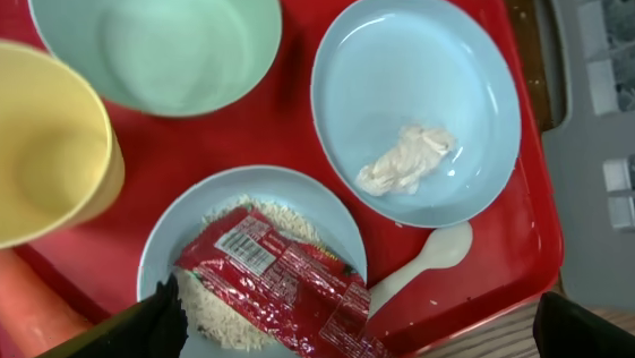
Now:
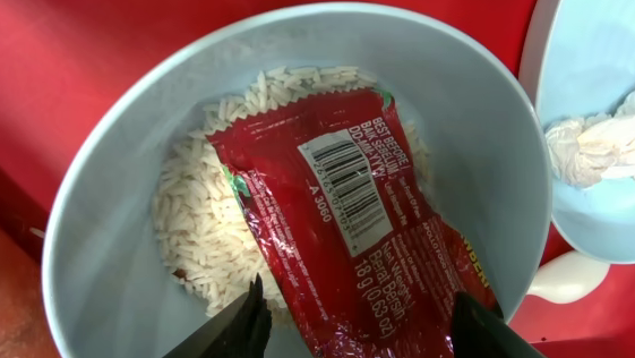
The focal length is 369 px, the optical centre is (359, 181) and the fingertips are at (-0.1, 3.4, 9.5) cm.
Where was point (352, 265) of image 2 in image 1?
[260, 280]
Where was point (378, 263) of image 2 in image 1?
[272, 273]
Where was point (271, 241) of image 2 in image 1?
[221, 291]
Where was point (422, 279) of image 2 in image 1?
[301, 272]
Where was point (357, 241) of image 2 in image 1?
[258, 268]
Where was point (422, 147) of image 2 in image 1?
[297, 214]
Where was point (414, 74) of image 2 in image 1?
[268, 186]
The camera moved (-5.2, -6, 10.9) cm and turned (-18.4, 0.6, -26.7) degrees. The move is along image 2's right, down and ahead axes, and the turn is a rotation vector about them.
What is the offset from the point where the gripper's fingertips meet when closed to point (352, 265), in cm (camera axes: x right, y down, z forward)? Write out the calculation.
Same point in image 1: (260, 280)
Lens distortion: small
With the camera's turn undone = (260, 280) rotated by (18.4, -0.6, 26.7) degrees = (251, 108)
Disparity in y = 108 - 265 = -157 px
Pixels from centre = 108 - 181 = -73 px
Depth = (focal length * move down - pixels from centre * move ahead) / disparity = (369 * (-6) - (-73) * 10.9) / (-157) = (-2214 - (-795.7)) / (-157) = -1418.3 / (-157) = 9.0 cm
Right of the camera = (x - centre x) * depth / focal length = (352 - 359) * 9.0 / 369 = -0.2 cm
Down from the camera = (y - centre y) * depth / focal length = (265 - 181) * 9.0 / 369 = 2.0 cm
Offset = (right, down, depth) - fingertips = (-0.2, 2.0, 9.0) - (-0.1, 3.4, 9.5) = (-0.1, -1.4, -0.5) cm
Between the fingers? maybe
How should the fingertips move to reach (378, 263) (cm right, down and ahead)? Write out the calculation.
Same point in image 1: (272, 273)
Lens distortion: small
With the camera's turn undone = (272, 273) rotated by (18.4, -0.6, 26.7) degrees = (264, 108)
Disparity in y = 108 - 263 = -155 px
Pixels from centre = 108 - 181 = -73 px
Depth = (focal length * move down - pixels from centre * move ahead) / disparity = (369 * (-6) - (-73) * 10.9) / (-155) = (-2214 - (-795.7)) / (-155) = -1418.3 / (-155) = 9.2 cm
Right of the camera = (x - centre x) * depth / focal length = (378 - 359) * 9.2 / 369 = 0.5 cm
Down from the camera = (y - centre y) * depth / focal length = (263 - 181) * 9.2 / 369 = 2.0 cm
Offset = (right, down, depth) - fingertips = (0.5, 2.0, 9.2) - (-0.1, 3.4, 9.5) = (0.6, -1.4, -0.3) cm
Between the fingers? maybe
